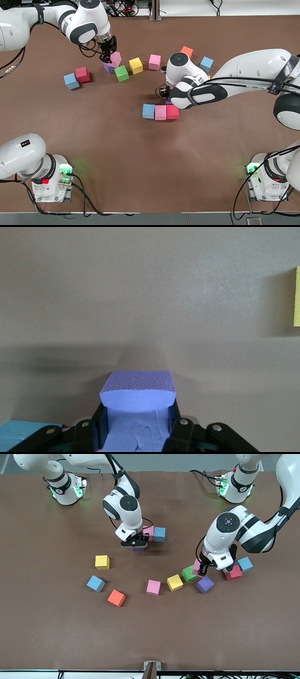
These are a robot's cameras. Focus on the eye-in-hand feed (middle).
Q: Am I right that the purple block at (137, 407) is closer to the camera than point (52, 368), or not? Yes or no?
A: Yes
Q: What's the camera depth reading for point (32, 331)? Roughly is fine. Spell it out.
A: Nineteen centimetres
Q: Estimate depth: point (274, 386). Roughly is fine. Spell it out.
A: Twenty centimetres
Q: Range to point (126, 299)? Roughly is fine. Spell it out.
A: Nineteen centimetres
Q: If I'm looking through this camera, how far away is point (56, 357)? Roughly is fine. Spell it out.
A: Nineteen centimetres
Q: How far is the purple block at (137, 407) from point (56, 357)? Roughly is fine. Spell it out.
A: Twelve centimetres
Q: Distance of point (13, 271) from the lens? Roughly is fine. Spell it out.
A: Eighteen centimetres
